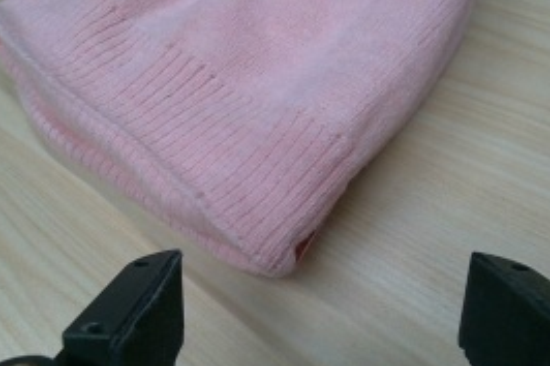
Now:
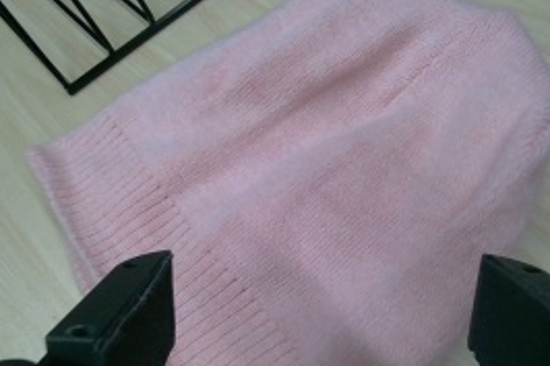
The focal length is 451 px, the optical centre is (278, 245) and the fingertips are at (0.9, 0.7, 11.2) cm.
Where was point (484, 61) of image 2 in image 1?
out of view
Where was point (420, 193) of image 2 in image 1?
out of view
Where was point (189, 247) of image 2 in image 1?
[151, 49]
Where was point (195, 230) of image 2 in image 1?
[155, 36]
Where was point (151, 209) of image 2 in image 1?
[109, 29]
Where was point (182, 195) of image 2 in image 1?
[141, 18]
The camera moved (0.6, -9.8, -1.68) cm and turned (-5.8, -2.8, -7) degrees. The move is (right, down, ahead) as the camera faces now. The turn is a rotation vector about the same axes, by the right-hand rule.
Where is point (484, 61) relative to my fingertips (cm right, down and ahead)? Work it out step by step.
Match in image 1: out of view, so can't triangulate
Depth by eye: about 18.1 cm
Right of the camera: about 8.4 cm
Down from the camera: about -7.5 cm
From the fingertips = (right, down, depth) - fingertips = (8.4, -7.5, 18.1) - (0.9, 0.7, 11.2) = (7.5, -8.2, 6.9) cm
Is that point where the fingertips would close? no
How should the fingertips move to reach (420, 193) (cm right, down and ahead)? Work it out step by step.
Match in image 1: out of view, so can't triangulate
Depth by eye: about 17.1 cm
Right of the camera = (x - centre x) * depth / focal length = (420 - 278) * 17.1 / 451 = 5.4 cm
Down from the camera = (y - centre y) * depth / focal length = (193 - 245) * 17.1 / 451 = -2.0 cm
From the fingertips = (right, down, depth) - fingertips = (5.4, -2.0, 17.1) - (0.9, 0.7, 11.2) = (4.5, -2.7, 5.9) cm
Is that point where the fingertips would close? no
